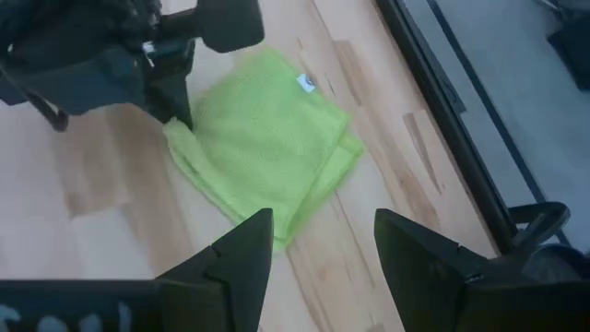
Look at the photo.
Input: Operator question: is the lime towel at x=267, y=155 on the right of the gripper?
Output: No.
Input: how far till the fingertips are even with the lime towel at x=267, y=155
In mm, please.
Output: Approximately 191mm.
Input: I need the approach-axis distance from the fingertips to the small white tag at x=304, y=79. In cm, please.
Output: Approximately 26.0cm.
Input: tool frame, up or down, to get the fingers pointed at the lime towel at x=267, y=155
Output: Down.
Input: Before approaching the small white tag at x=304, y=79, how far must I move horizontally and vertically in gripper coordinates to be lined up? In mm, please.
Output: 1mm left; 29mm up.
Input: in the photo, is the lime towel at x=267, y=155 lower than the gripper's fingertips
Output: No.
